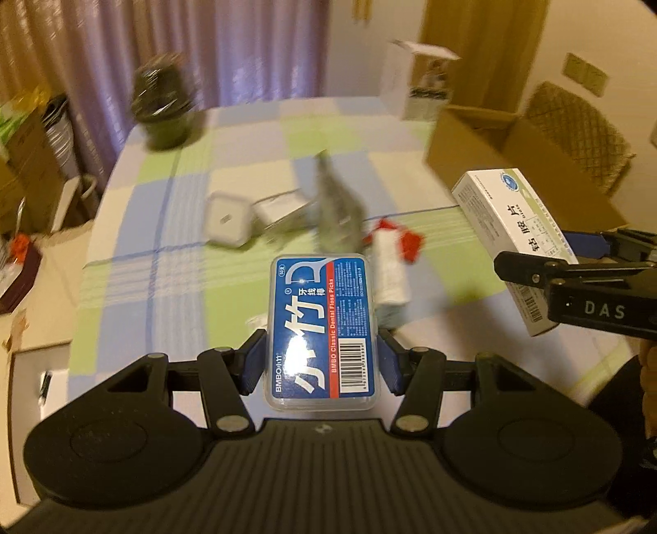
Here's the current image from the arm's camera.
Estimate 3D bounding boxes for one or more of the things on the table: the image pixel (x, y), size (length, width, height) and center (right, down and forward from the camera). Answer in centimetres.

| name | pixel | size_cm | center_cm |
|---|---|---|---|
| small white box | [229, 220] | [6.7, 4.6, 5.0] | [-12.9, -5.4, 38.2] |

